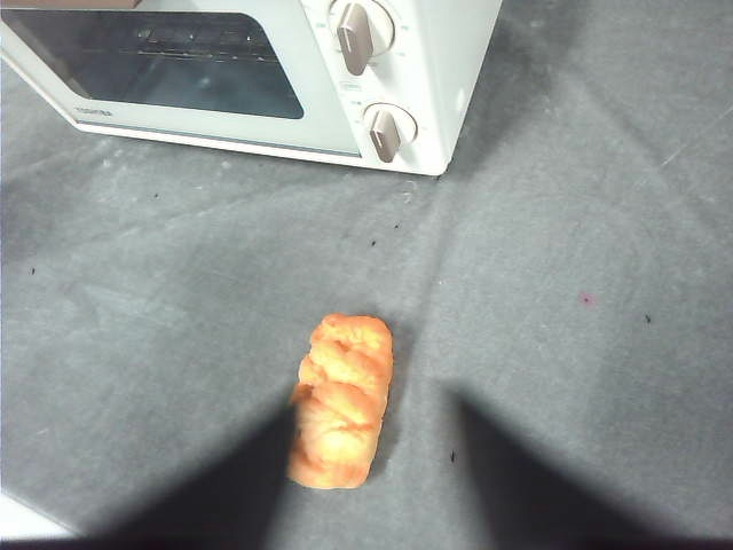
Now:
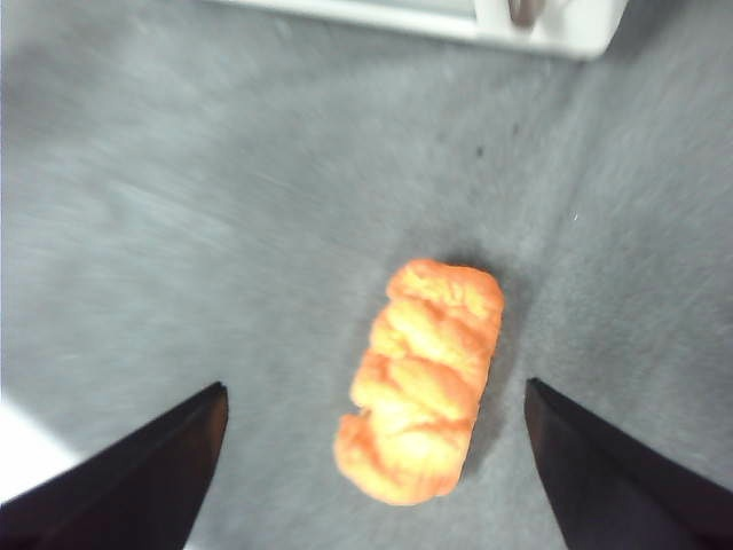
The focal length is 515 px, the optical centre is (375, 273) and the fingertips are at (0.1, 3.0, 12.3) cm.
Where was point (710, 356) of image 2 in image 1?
[533, 366]
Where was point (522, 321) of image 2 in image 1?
[409, 356]
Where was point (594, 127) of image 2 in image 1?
[447, 222]
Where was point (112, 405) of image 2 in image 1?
[86, 465]
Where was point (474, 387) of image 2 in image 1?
[374, 399]
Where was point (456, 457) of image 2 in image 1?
[363, 449]
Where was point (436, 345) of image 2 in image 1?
[344, 369]
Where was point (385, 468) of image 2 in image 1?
[311, 462]
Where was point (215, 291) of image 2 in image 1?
[175, 363]
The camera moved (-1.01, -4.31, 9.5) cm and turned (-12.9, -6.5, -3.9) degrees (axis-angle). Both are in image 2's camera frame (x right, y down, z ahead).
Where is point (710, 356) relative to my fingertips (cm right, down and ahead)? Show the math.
Same point in image 1: (533, 366)
Lens distortion: small
Without the rotation = (533, 366) rotated by (12.9, 6.5, 3.9) degrees = (593, 263)
Parallax in x = 593 − 710 = -117 px
Pixels from centre = 593 − 375 = 218 px
Depth = (focal length × move right − pixels from centre × move ahead) ÷ parallax = (515 × (-1.01) − 218 × 9.5) ÷ (-117) = (-520.15 − 2071) ÷ (-117) = -2591.15 ÷ (-117) = 22.1 cm
Right of the camera = (x − centre x) × depth ÷ focal length = (710 − 375) × 22.1 ÷ 515 = 14.4 cm
Down from the camera = (y − centre y) × depth ÷ focal length = (356 − 273) × 22.1 ÷ 515 = 3.6 cm
From the fingertips = (right, down, depth) − fingertips = (14.4, 3.6, 22.1) − (0.1, 3.0, 12.3) = (14.3, 0.6, 9.8) cm
Between the fingers? no
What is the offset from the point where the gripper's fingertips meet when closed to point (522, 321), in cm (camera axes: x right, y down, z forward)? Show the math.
Same point in image 1: (409, 356)
Lens distortion: small
Without the rotation = (409, 356) rotated by (12.9, 6.5, 3.9) degrees = (466, 244)
Parallax in y = 244 − 321 = -77 px
Pixels from centre = 244 − 273 = -29 px
Depth = (focal length × move down − pixels from centre × move ahead) ÷ parallax = (515 × (-4.31) − (-29) × 9.5) ÷ (-77) = (-2219.65 − (-275.5)) ÷ (-77) = -1944.15 ÷ (-77) = 25.2 cm
Right of the camera = (x − centre x) × depth ÷ focal length = (522 − 375) × 25.2 ÷ 515 = 7.2 cm
Down from the camera = (y − centre y) × depth ÷ focal length = (321 − 273) × 25.2 ÷ 515 = 2.3 cm
From the fingertips = (right, down, depth) − fingertips = (7.2, 2.3, 25.2) − (0.1, 3.0, 12.3) = (7.1, -0.7, 12.9) cm
Between the fingers? no
